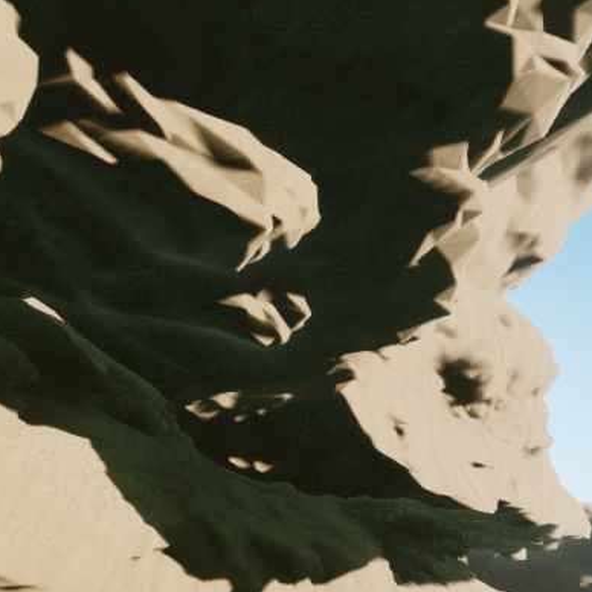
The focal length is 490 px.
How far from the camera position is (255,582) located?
47.3ft

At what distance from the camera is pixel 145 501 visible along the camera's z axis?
1513cm

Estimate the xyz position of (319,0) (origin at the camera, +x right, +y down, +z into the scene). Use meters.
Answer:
(0.57, -7.93, 14.44)

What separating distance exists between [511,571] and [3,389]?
242 ft

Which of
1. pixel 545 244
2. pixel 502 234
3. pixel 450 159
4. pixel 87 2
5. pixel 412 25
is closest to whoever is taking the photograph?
pixel 87 2

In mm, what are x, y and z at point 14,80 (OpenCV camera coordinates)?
(-6052, -4549, 10629)

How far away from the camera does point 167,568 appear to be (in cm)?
1317

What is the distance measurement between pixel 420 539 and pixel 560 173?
2370 centimetres

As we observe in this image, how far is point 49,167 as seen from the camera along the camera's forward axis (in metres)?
13.0

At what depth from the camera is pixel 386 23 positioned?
14676 mm

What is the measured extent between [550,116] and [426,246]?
5.34 metres

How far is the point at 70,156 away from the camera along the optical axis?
1206cm

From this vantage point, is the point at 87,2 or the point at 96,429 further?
the point at 96,429

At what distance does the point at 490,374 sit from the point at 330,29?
14.6m

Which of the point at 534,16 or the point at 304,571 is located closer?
the point at 534,16

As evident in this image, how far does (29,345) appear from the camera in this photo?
18.3m

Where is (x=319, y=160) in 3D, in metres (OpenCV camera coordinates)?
(0.66, -4.03, 15.63)

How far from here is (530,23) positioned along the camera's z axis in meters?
15.0

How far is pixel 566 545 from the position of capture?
224ft

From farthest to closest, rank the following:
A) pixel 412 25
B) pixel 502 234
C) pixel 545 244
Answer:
1. pixel 545 244
2. pixel 502 234
3. pixel 412 25

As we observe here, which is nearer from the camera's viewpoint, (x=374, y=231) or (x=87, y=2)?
(x=87, y=2)

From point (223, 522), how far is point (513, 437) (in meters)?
12.7

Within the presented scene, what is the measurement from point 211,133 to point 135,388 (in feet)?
137
